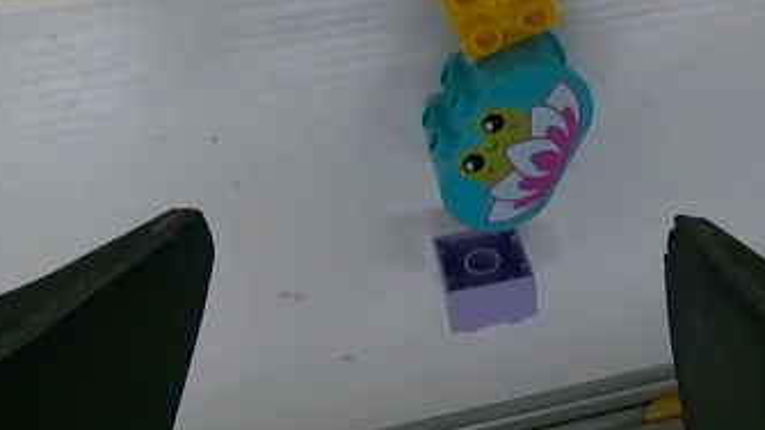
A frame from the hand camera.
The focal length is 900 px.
To line up with the gripper, the teal rounded lego at column 508, row 120 should be shifted sideways, as seen in the image, to the left.
The teal rounded lego at column 508, row 120 is the target; the vertical direction the small purple brick at column 487, row 273 needs to travel in the image is up.
Side of the small purple brick at column 487, row 273 the gripper is on (as seen in the image): left
